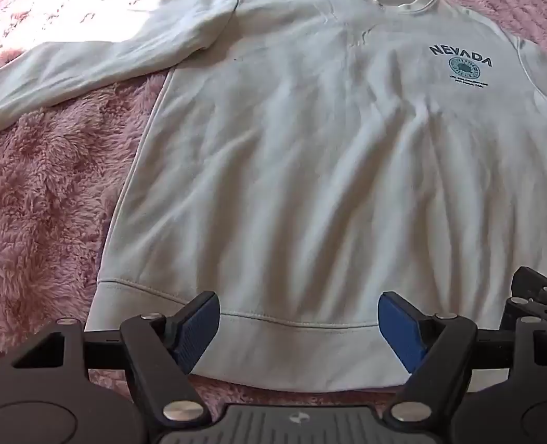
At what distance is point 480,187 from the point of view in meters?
0.338

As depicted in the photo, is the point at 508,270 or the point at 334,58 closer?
the point at 508,270

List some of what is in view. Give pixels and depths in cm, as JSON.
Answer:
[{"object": "white long-sleeved sweatshirt", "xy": [321, 150], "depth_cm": 34.7}, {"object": "pink fluffy bedspread", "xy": [10, 223], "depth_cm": 28.4}]

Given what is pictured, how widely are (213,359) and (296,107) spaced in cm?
25.0

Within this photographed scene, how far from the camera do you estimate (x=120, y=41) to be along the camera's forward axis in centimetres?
42.2

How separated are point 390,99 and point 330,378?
28.6cm

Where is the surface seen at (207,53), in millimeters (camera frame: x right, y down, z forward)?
(-78, -192, 413)

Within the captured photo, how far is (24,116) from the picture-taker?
0.346 metres

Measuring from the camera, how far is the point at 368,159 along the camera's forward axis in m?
0.342

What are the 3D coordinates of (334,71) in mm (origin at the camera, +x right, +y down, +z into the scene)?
(66, -168, 408)

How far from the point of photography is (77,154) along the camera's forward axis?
1.083 feet

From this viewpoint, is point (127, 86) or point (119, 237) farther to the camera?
point (127, 86)

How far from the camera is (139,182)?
1.046ft

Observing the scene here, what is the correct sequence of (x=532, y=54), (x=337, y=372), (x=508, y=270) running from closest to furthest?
1. (x=337, y=372)
2. (x=508, y=270)
3. (x=532, y=54)

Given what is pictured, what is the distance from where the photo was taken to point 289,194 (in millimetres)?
321

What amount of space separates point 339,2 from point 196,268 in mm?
445

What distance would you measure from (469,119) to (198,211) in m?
0.307

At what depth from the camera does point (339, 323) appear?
10.67 inches
